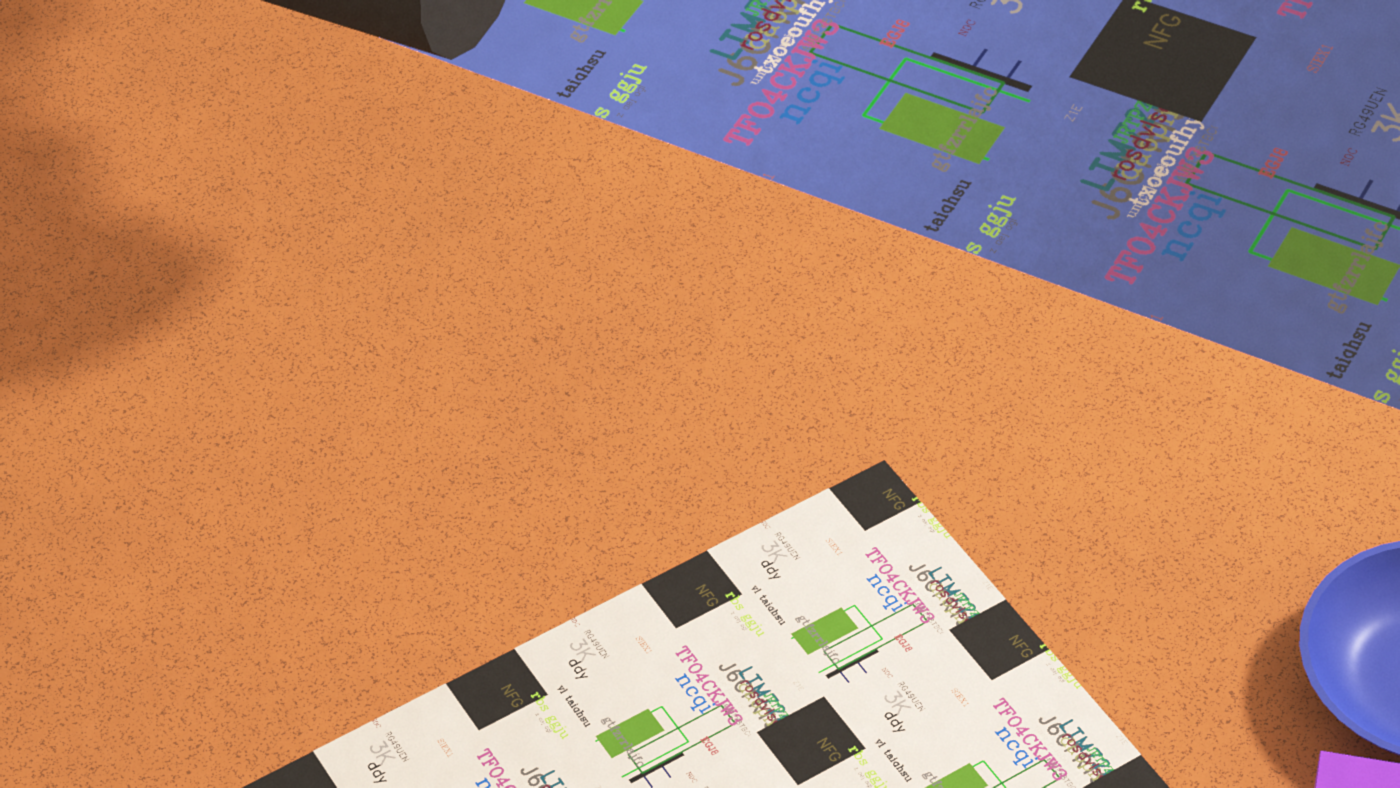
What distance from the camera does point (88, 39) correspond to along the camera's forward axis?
1.446 metres

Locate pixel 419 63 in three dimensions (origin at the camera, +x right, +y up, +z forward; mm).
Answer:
(-121, 143, 1426)

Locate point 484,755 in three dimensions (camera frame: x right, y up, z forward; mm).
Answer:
(-77, -130, 1184)

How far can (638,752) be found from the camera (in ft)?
3.877

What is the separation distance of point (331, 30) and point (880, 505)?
0.360 m

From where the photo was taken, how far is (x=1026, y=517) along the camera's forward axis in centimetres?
124.5

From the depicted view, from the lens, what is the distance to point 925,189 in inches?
95.02

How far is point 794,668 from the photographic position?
1203 mm

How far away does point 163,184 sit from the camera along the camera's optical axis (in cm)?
138.4

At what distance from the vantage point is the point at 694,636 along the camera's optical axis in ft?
3.985

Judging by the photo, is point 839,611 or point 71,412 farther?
point 71,412

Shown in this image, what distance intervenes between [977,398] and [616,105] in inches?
48.59

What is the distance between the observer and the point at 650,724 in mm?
1189

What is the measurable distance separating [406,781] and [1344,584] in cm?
34.5

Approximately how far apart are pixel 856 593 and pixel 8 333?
1.204ft

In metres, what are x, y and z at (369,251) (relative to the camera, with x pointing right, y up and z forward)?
(-0.135, 0.058, 1.353)

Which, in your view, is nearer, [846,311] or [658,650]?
[658,650]

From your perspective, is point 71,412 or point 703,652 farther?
point 71,412

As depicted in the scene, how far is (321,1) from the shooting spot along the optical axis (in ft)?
4.058

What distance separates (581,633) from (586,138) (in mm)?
261

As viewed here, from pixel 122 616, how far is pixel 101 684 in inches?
1.24
